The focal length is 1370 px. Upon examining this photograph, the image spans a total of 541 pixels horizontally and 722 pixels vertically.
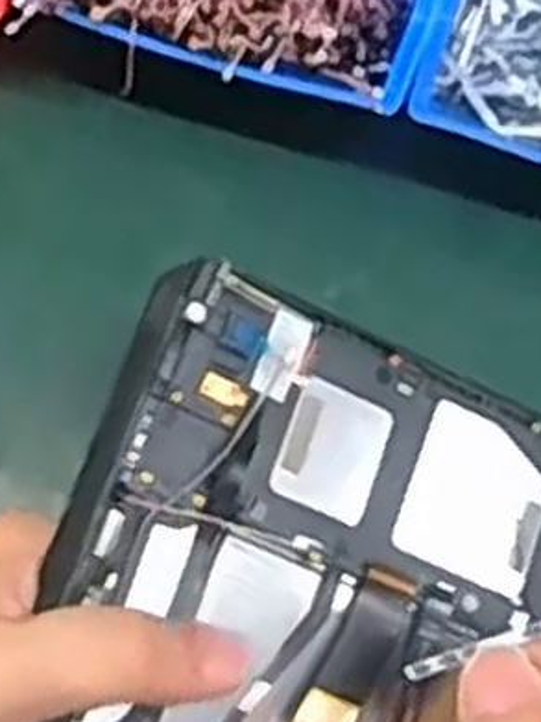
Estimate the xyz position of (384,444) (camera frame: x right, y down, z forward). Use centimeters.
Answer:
(3.0, 2.2, 36.2)

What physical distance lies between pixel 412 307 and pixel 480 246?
0.03 m

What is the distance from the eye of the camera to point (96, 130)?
447mm

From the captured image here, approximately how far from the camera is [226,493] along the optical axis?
1.110ft

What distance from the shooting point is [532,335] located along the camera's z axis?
43.9cm

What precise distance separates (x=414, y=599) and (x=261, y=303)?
0.09 meters

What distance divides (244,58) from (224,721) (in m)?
0.19

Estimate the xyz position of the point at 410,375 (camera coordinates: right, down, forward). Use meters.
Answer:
(0.037, 0.004, 0.368)

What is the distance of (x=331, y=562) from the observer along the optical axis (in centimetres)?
35.4

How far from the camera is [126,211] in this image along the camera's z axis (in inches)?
17.27

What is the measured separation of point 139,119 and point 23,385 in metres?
0.10

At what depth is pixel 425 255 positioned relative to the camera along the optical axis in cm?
45.4

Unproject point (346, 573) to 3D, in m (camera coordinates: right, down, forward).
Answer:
(0.019, 0.054, 0.354)

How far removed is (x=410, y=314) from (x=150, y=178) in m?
0.10

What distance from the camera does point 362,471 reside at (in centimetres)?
35.8

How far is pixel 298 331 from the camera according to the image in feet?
1.15

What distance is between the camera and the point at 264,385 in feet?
1.13
